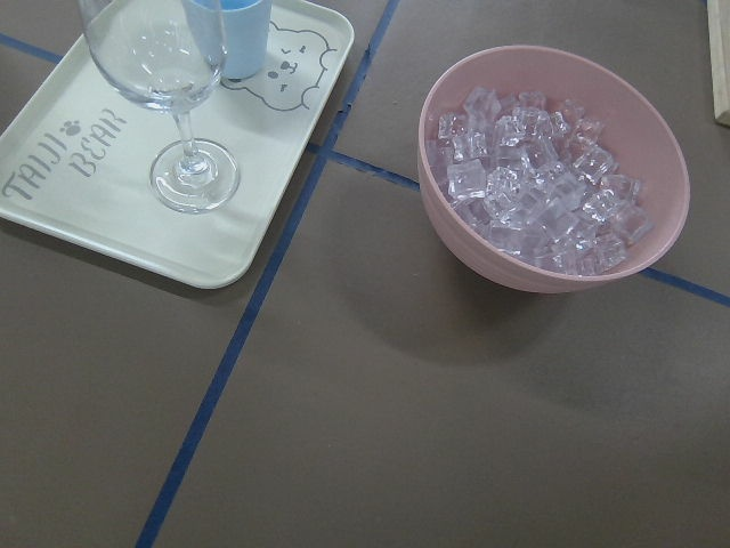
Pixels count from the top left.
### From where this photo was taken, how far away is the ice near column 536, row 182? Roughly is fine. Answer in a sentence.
In this image, the depth of the ice near column 536, row 182 is roughly 410mm.

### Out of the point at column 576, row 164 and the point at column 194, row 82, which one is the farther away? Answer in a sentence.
Measured from the camera, the farther of the point at column 576, row 164 and the point at column 194, row 82 is the point at column 576, row 164.

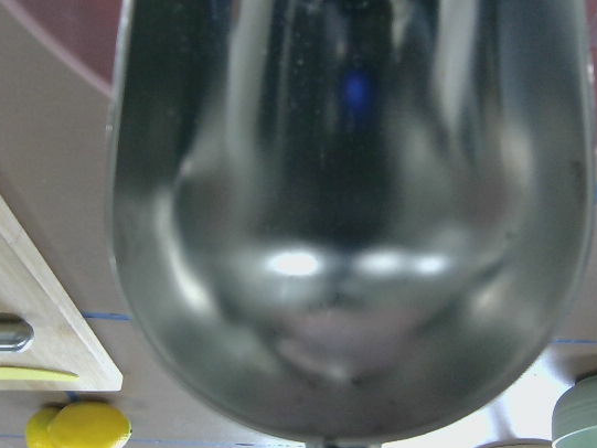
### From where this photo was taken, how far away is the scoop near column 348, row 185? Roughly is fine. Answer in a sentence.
In this image, the depth of the scoop near column 348, row 185 is roughly 82mm.

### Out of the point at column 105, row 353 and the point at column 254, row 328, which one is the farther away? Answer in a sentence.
Measured from the camera, the farther of the point at column 105, row 353 and the point at column 254, row 328 is the point at column 105, row 353.

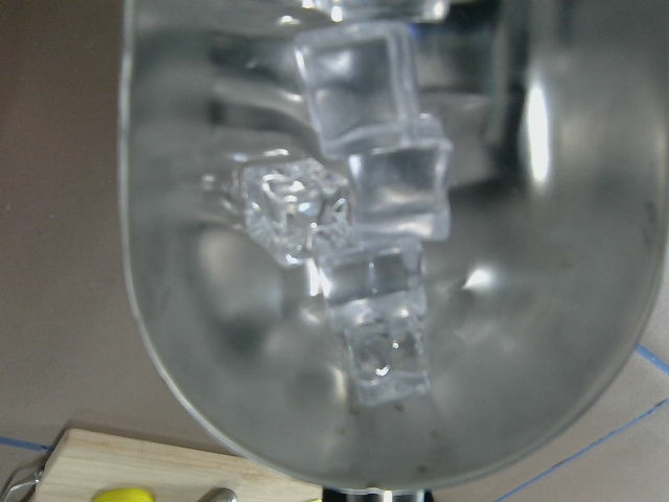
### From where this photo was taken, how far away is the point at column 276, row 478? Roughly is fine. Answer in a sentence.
In this image, the depth of the point at column 276, row 478 is roughly 516mm.

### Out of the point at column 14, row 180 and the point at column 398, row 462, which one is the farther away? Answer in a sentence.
Measured from the camera, the farther of the point at column 14, row 180 and the point at column 398, row 462 is the point at column 14, row 180.

